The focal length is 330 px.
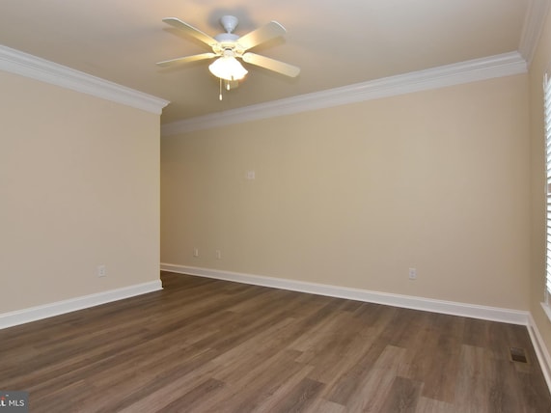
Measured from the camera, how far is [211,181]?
209 inches

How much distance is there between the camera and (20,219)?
10.4ft

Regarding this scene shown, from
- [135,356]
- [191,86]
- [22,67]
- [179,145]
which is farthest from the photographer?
[179,145]

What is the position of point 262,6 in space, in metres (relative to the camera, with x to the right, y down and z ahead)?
(-0.09, -1.45, 2.38)

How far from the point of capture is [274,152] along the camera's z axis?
4.69 m

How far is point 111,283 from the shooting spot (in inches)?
156

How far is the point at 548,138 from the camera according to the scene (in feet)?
7.32

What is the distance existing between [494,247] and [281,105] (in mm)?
3046

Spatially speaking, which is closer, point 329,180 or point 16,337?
point 16,337

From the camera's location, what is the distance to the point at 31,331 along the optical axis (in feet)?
9.71

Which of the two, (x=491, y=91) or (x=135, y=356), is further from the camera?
(x=491, y=91)

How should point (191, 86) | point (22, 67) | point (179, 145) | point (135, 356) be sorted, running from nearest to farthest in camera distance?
point (135, 356), point (22, 67), point (191, 86), point (179, 145)

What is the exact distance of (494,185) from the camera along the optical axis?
10.9 feet

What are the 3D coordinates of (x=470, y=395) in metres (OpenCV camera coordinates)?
(1.19, 1.15, 2.02)

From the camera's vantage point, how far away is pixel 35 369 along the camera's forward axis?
227 cm

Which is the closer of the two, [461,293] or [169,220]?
[461,293]

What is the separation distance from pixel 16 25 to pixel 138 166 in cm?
195

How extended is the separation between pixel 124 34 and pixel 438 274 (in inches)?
151

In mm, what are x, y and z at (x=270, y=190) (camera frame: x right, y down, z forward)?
(-72, -229, 4730)

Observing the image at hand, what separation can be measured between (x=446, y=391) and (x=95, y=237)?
370cm

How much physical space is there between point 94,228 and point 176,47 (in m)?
2.24

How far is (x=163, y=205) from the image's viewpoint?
5.85 meters

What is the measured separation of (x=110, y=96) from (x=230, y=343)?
3.19 metres
